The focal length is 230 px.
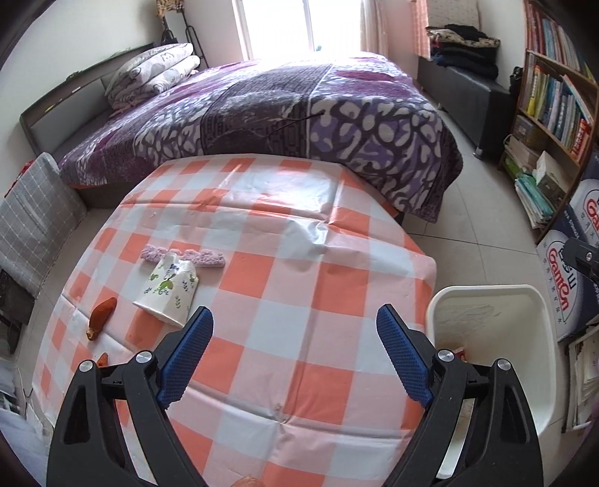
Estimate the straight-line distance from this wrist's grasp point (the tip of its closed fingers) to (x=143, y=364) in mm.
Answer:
88

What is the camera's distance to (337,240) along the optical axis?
0.913 ft

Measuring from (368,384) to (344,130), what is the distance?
41.4 centimetres

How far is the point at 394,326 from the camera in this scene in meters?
0.093

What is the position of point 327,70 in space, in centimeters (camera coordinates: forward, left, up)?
(59.5, -10.7, 59.0)

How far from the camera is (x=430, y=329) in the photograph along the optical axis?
0.651ft

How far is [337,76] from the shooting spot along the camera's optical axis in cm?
51.8

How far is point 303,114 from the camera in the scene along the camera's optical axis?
0.404 metres

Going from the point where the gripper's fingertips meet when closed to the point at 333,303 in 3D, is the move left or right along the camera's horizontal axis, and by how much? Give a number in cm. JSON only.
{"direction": "right", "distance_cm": 4.0}

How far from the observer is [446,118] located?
1122mm

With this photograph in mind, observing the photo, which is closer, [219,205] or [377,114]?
[219,205]

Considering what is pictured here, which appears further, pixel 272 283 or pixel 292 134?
pixel 292 134

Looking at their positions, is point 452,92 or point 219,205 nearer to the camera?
point 219,205

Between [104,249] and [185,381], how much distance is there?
1.383ft

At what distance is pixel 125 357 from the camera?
0.214 metres

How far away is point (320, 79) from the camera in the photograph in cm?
50.9

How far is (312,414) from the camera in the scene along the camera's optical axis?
0.560 ft

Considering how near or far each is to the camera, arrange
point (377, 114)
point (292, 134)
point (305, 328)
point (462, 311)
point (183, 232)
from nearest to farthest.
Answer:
1. point (305, 328)
2. point (462, 311)
3. point (183, 232)
4. point (377, 114)
5. point (292, 134)

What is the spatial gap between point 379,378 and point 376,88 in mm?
570

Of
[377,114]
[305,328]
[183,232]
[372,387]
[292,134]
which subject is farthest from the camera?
[292,134]

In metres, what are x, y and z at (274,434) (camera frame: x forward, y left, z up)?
(0.161, 0.019, -0.172)

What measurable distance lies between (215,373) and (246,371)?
0.035 metres

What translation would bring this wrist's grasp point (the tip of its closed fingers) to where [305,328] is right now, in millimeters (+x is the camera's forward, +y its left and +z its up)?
(93, -10, -46)

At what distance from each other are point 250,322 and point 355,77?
2.114 ft

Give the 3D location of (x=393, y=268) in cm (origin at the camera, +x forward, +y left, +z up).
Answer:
(25.2, -11.4, -2.3)

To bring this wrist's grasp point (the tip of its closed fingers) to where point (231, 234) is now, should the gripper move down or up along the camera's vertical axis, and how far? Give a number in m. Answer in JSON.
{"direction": "up", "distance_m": 0.053}

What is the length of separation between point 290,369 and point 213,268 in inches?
6.21
